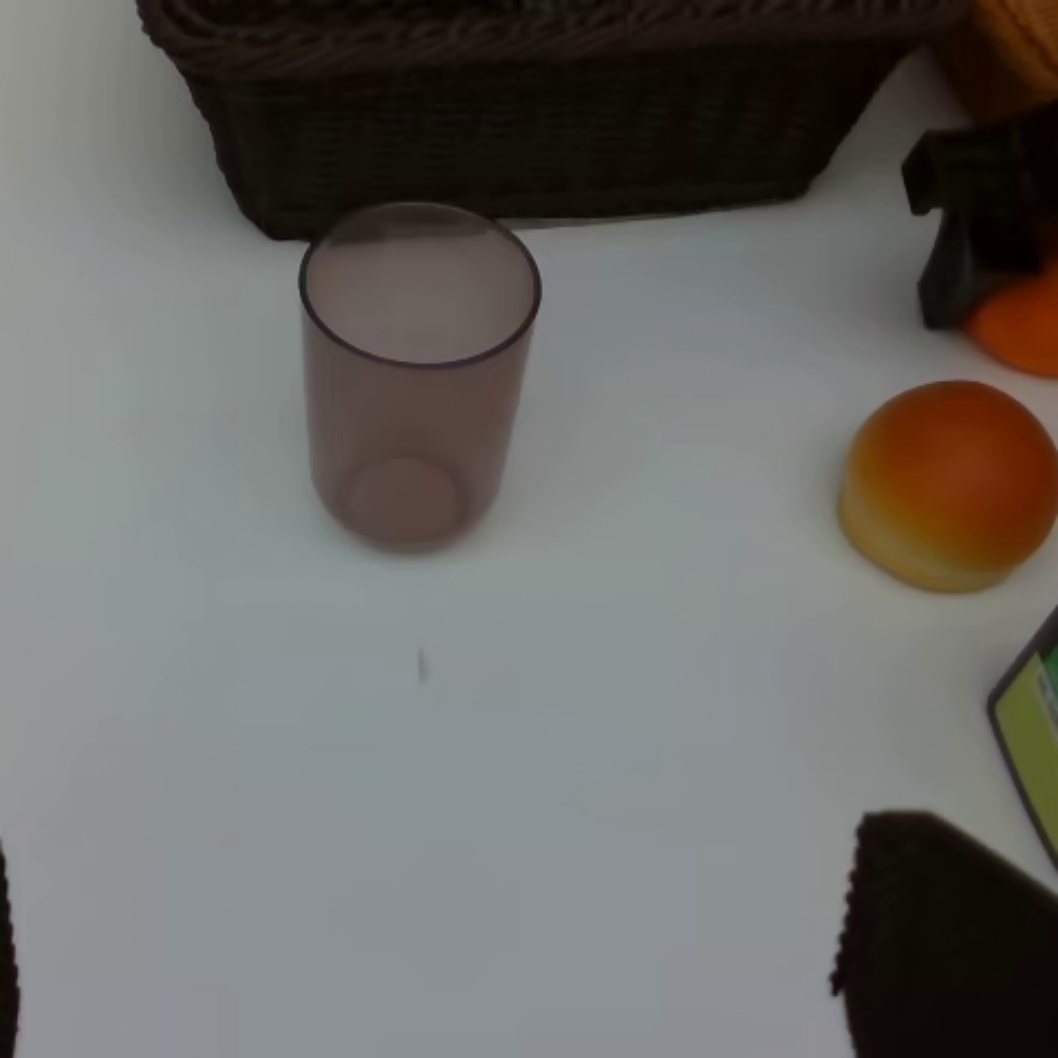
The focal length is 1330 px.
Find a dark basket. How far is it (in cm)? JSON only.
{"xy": [499, 109], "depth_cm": 47.4}
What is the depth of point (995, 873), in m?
0.104
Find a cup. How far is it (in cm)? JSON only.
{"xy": [419, 292], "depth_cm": 39.8}
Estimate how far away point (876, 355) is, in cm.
50.0
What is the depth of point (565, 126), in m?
0.487
